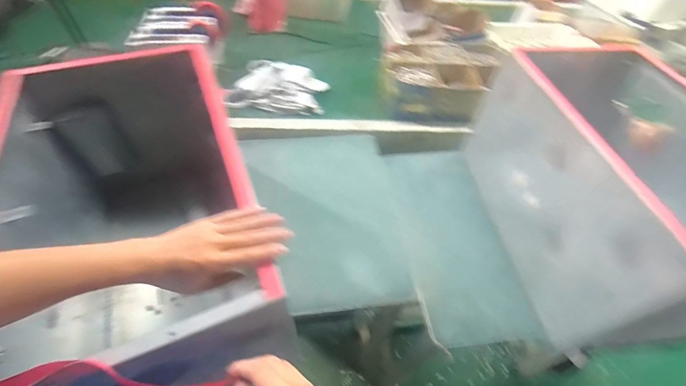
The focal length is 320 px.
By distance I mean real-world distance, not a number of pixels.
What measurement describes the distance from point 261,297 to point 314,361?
1.13m

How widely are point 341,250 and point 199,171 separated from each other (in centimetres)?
42.6

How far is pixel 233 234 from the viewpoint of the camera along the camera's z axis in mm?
342

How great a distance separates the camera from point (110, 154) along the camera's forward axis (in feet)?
2.14

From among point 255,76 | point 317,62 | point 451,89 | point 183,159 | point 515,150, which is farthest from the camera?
point 317,62

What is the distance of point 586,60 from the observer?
0.75m

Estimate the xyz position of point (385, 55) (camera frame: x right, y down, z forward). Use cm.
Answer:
(14.2, -45.4, 105.0)

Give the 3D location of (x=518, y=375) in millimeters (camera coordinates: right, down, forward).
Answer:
(658, 684, 1190)

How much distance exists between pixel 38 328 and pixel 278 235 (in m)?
0.37

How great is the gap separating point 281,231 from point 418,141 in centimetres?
65.6

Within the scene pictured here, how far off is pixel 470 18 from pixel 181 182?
1.08 meters

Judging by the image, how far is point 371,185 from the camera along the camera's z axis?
0.88m

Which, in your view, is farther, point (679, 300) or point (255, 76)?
point (255, 76)

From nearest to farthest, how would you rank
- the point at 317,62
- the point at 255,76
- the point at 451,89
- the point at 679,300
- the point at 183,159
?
the point at 679,300 → the point at 183,159 → the point at 451,89 → the point at 255,76 → the point at 317,62

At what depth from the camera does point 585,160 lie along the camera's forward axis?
0.50 meters

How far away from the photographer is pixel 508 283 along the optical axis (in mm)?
674

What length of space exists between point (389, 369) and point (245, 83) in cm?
112.3

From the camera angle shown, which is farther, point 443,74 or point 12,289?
point 443,74

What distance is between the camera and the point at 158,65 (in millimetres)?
588

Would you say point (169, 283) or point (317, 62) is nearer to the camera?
point (169, 283)

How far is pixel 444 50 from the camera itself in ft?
3.47

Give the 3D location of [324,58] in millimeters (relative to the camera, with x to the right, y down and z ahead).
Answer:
(-77, -553, 1306)

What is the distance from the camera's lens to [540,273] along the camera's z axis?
0.61m
